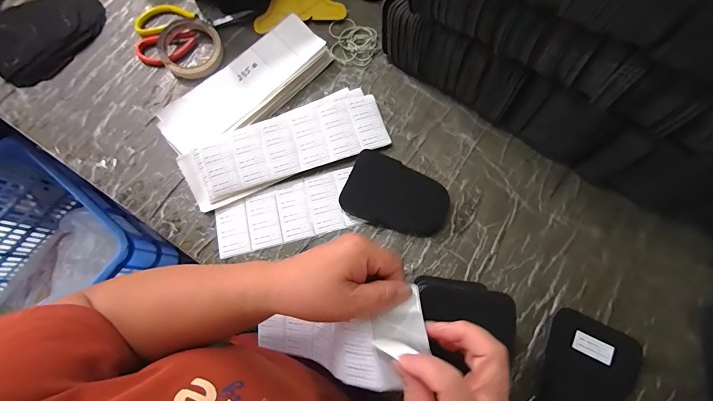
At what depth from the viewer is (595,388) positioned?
36.7 cm

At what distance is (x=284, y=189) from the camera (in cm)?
46.3

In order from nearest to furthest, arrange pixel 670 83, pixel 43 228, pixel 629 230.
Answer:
pixel 670 83, pixel 629 230, pixel 43 228

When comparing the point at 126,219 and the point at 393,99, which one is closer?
the point at 393,99

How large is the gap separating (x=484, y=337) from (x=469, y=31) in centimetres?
32.5

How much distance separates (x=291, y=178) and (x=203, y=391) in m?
0.28

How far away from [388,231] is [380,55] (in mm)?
278

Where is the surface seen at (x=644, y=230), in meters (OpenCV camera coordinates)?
(0.359, 0.038, 0.416)

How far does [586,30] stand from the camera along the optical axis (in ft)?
1.00

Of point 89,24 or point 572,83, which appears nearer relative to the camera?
point 572,83

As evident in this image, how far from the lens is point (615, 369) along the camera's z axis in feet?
1.20

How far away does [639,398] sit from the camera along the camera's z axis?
364 mm

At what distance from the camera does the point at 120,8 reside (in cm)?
57.2

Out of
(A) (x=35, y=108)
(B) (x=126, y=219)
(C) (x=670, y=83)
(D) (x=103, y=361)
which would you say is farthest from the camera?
(B) (x=126, y=219)

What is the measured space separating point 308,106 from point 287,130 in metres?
0.05

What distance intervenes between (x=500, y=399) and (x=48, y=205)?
1.11 m

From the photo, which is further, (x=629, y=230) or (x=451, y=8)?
(x=629, y=230)

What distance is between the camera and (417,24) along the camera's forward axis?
1.405 feet

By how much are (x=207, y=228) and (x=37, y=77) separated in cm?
38.9

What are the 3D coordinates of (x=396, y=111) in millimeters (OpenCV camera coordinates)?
(60, -132, 492)

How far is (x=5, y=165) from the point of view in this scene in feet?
2.36

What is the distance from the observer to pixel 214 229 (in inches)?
17.72

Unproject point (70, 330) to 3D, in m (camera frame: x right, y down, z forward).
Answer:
(-0.223, 0.101, 0.260)
